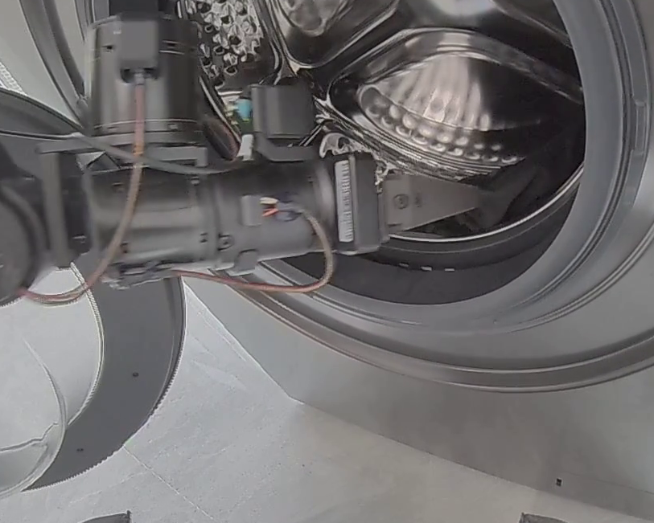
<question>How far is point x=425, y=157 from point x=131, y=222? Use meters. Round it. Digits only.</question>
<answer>0.45</answer>
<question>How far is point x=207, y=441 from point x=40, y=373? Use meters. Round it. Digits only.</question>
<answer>0.48</answer>
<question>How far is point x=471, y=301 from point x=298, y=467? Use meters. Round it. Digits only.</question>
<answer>0.45</answer>
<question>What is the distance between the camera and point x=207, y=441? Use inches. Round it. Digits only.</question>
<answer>27</answer>
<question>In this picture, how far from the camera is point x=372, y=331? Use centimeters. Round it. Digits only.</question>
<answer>35</answer>
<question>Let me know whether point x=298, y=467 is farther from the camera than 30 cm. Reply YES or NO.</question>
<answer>YES</answer>
